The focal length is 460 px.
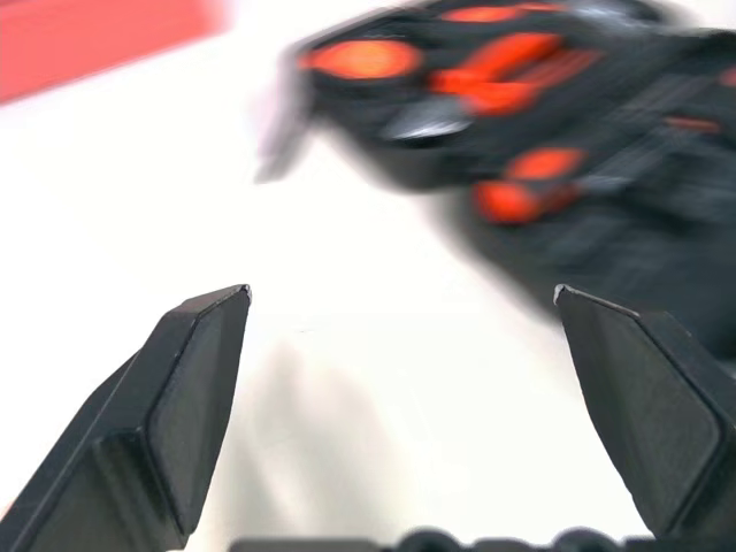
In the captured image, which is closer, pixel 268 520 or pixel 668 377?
pixel 668 377

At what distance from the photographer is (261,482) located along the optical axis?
0.17m

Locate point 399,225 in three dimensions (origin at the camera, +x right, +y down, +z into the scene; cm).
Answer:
(1.7, -2.8, 23.4)

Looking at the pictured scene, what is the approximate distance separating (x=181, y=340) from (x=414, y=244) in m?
0.17

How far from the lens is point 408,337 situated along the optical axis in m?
0.20

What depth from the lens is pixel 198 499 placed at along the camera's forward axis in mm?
74

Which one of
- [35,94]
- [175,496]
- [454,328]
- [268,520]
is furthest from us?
[35,94]

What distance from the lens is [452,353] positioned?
0.19 m

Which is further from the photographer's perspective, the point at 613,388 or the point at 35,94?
the point at 35,94

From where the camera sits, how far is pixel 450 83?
0.794 ft

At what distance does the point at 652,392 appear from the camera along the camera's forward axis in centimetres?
7.2

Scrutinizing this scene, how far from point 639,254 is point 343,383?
0.14m

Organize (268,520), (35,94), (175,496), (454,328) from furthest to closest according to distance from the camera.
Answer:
(35,94) > (454,328) > (268,520) > (175,496)

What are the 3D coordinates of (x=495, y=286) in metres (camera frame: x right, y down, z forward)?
(0.059, 0.003, 0.209)

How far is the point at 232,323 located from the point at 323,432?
0.317 feet

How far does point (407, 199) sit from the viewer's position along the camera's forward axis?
0.24 m

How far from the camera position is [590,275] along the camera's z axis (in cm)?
18.8

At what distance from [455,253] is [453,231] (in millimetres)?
14

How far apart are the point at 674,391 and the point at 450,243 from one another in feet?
0.53

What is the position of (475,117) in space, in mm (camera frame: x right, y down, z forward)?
(56, -83, 233)

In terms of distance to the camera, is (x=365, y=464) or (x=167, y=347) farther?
(x=365, y=464)

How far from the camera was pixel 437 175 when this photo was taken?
0.757 feet

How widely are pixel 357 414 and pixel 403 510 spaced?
0.04 m
